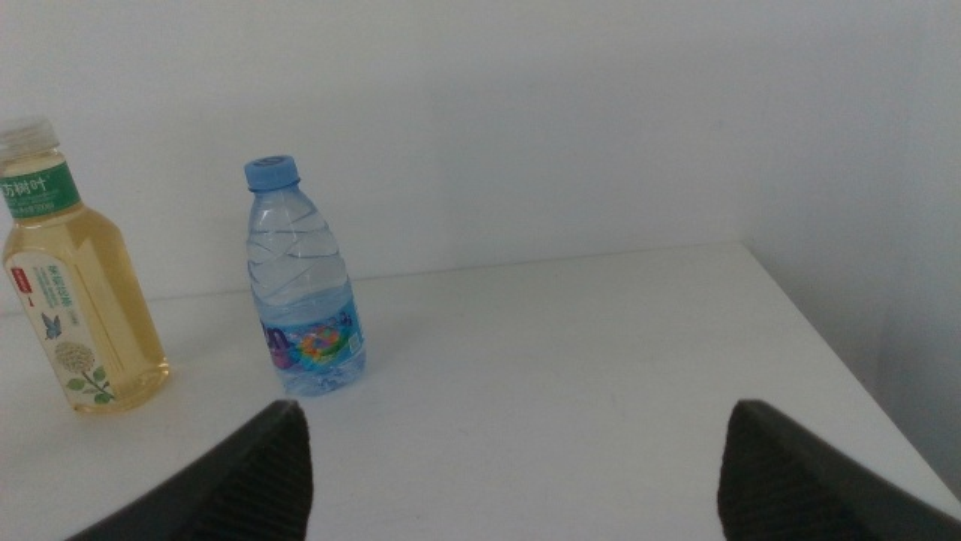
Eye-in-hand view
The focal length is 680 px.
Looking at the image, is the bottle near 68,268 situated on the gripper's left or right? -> Left.
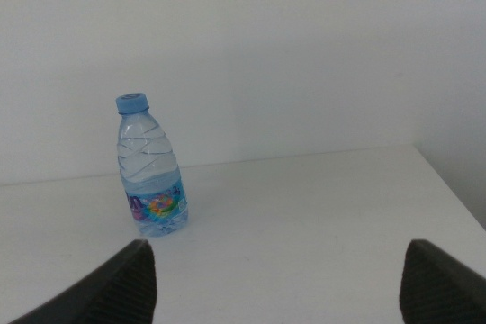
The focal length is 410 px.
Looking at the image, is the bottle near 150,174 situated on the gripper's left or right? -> Left.
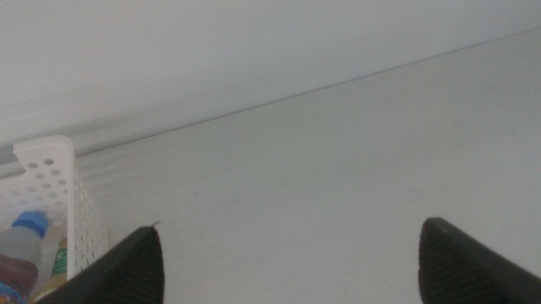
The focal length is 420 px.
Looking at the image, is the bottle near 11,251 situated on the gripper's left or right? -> Left.
